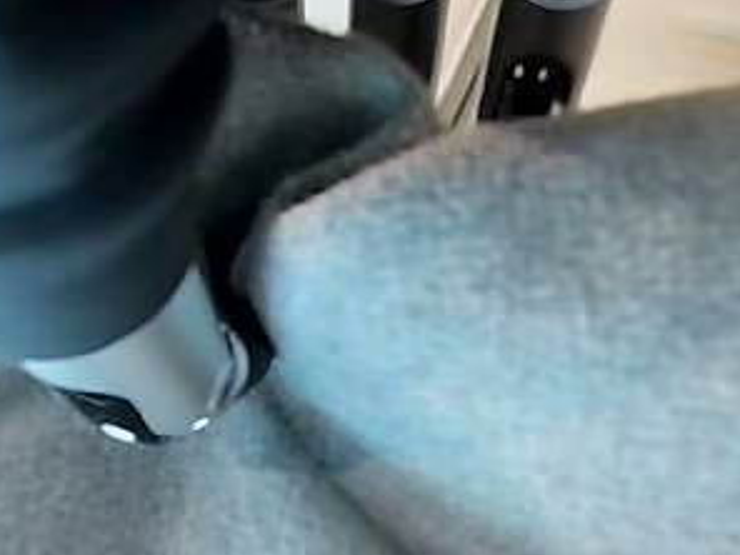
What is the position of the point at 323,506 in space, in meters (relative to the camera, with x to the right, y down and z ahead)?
(-0.007, 0.034, 0.115)

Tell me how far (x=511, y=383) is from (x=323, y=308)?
0.087 ft

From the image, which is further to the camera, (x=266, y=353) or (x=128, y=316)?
(x=266, y=353)

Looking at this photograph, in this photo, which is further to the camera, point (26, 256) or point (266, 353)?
point (266, 353)

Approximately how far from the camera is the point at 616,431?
10.8cm

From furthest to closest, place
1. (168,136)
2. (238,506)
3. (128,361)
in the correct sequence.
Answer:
(238,506)
(128,361)
(168,136)

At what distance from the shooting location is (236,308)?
0.346 ft

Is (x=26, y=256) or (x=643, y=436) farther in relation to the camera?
(x=643, y=436)

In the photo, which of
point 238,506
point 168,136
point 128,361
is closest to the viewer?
point 168,136

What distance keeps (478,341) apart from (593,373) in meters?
0.01

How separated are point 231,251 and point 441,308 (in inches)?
1.11

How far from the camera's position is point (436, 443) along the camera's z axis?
11.5 cm

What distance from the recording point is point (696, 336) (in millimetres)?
98

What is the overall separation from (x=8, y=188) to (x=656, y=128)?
6.5 centimetres

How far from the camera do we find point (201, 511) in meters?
0.11

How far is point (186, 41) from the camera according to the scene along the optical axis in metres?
0.06

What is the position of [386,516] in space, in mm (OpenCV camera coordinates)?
(2, 35, 118)

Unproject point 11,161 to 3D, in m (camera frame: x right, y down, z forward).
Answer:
(-0.026, -0.009, 0.055)

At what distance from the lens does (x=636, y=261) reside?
8.9 centimetres

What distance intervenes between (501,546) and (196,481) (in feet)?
0.15

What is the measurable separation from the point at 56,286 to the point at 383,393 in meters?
0.05

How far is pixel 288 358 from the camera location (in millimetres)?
109

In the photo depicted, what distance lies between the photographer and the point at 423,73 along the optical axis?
0.441ft
